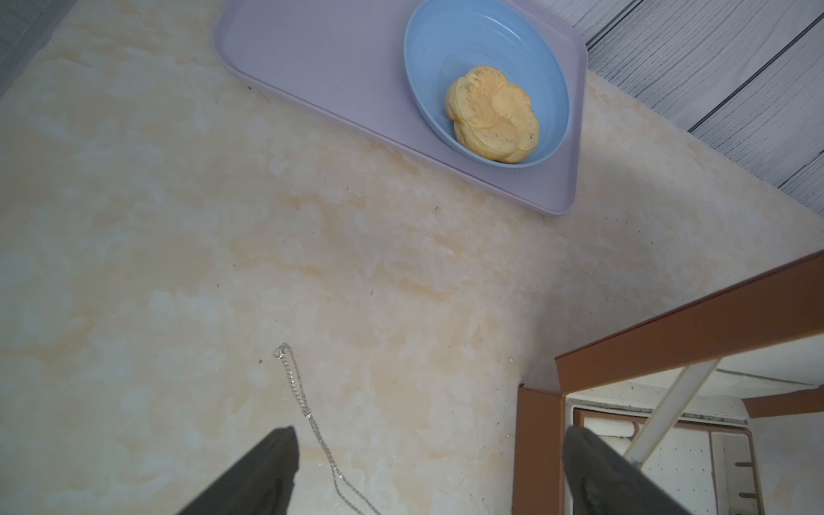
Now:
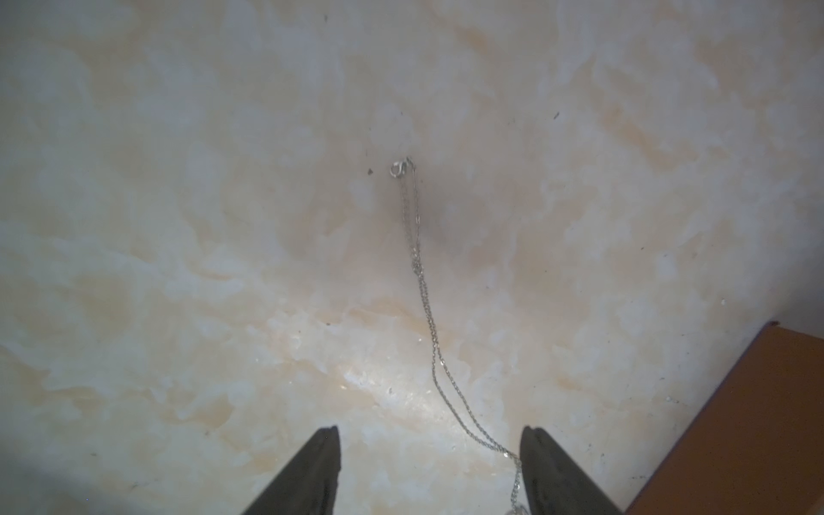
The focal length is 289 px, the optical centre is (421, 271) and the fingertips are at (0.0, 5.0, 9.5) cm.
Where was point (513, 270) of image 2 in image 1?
[373, 388]
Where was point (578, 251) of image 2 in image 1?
[411, 362]
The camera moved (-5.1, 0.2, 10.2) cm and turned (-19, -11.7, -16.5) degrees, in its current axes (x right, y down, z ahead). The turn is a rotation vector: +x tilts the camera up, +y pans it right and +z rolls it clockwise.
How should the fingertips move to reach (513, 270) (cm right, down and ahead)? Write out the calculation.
In image 1: (373, 388)
Lens distortion: small
Without the rotation = (373, 388) rotated by (19, 11.7, 16.5) degrees = (418, 278)
Parallax in x = 418 − 513 = -95 px
Pixels from centre = 418 − 421 = -3 px
Depth = (focal length × move right − pixels from centre × move ahead) / parallax = (289 × (-5.1) − (-3) × 10.2) / (-95) = (-1473.9 − (-30.6)) / (-95) = -1443.3 / (-95) = 15.2 cm
Right of the camera = (x − centre x) × depth / focal length = (513 − 421) × 15.2 / 289 = 4.8 cm
Down from the camera = (y − centre y) × depth / focal length = (270 − 271) × 15.2 / 289 = -0.1 cm
From the fingertips = (right, down, depth) − fingertips = (4.8, -0.1, 15.2) − (0.0, 5.0, 9.5) = (4.8, -5.1, 5.7) cm
Between the fingers? no
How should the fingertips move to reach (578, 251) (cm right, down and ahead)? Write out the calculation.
In image 1: (411, 362)
Lens distortion: small
Without the rotation = (411, 362) rotated by (19, 11.7, 16.5) degrees = (458, 267)
Parallax in x = 458 − 578 = -120 px
Pixels from centre = 458 − 421 = 37 px
Depth = (focal length × move right − pixels from centre × move ahead) / parallax = (289 × (-5.1) − 37 × 10.2) / (-120) = (-1473.9 − 377.4) / (-120) = -1851.3 / (-120) = 15.4 cm
Right of the camera = (x − centre x) × depth / focal length = (578 − 421) × 15.4 / 289 = 8.4 cm
Down from the camera = (y − centre y) × depth / focal length = (251 − 271) × 15.4 / 289 = -1.1 cm
From the fingertips = (right, down, depth) − fingertips = (8.4, -1.1, 15.4) − (0.0, 5.0, 9.5) = (8.4, -6.1, 5.9) cm
Between the fingers? no
